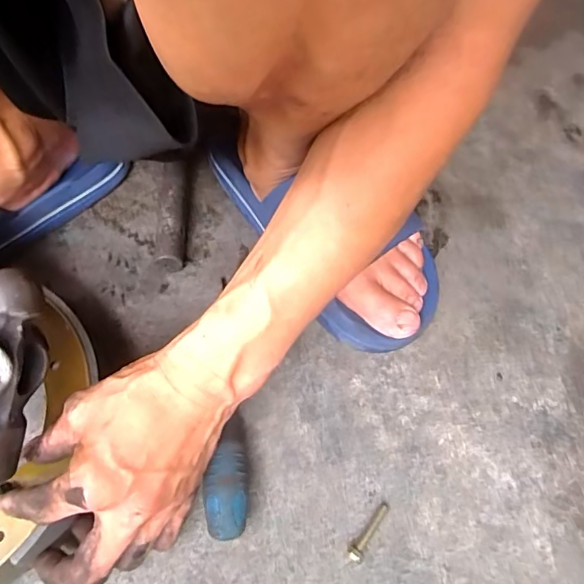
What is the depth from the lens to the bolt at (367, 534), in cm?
30.7
